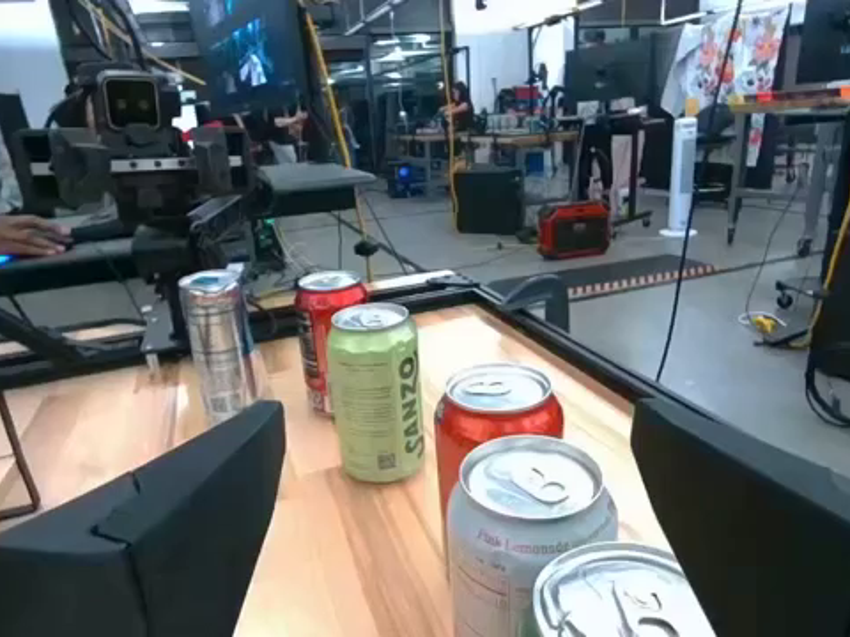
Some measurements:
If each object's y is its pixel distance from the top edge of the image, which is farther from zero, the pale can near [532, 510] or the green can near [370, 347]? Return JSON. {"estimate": "the pale can"}
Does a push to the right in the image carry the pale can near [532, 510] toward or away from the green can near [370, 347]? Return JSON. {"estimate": "away from"}
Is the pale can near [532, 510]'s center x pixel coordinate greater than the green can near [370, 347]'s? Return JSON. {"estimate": "yes"}
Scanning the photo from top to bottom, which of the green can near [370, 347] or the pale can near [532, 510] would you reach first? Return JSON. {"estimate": "the green can"}
